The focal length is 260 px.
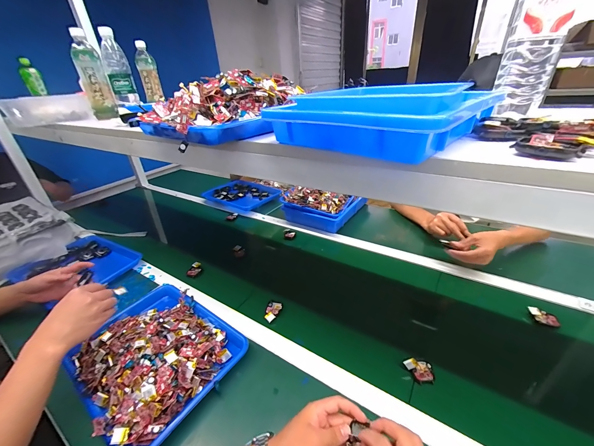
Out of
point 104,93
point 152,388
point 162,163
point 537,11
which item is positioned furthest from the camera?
point 162,163

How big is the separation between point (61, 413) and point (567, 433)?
0.808 m

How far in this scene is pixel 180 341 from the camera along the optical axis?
0.497 meters

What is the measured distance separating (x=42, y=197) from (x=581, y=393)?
1.819 m

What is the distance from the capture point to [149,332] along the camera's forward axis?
0.512 metres

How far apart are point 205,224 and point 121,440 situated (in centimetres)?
127.2

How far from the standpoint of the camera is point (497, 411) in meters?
0.440

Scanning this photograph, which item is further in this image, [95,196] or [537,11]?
[95,196]

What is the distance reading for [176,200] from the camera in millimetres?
1428

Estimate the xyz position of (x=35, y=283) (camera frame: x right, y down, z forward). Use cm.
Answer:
(-63.0, 14.7, 61.9)

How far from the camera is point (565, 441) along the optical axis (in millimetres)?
376

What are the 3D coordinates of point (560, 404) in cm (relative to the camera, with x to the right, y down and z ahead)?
(65.5, 45.1, 63.7)

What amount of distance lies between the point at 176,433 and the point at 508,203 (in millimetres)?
550

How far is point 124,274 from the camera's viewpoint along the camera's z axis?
30.06 inches

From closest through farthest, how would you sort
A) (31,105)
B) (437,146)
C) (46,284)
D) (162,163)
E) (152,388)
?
(437,146) < (152,388) < (46,284) < (31,105) < (162,163)

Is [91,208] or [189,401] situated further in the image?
[91,208]

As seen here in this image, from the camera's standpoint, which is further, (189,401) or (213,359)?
(213,359)

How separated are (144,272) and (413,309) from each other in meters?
1.011

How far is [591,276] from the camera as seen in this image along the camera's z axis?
26.59 inches

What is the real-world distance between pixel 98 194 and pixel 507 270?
7.416 feet

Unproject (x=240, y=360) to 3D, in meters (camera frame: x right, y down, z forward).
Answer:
(-0.109, 0.264, 0.493)

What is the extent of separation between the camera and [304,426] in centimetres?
35.4

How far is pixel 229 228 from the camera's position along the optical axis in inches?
66.00
